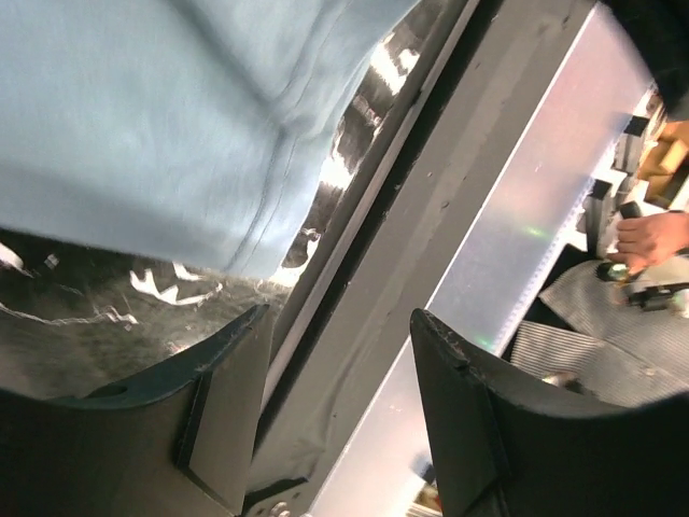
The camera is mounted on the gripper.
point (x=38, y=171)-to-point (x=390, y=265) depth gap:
166mm.
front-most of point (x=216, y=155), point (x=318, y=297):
Point (x=216, y=155).
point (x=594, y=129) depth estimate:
508mm.
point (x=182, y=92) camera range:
127mm.
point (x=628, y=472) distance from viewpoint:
42mm.
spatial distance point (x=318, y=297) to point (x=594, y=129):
459mm.
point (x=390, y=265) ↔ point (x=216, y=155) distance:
154mm.
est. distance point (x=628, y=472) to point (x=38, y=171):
134mm.
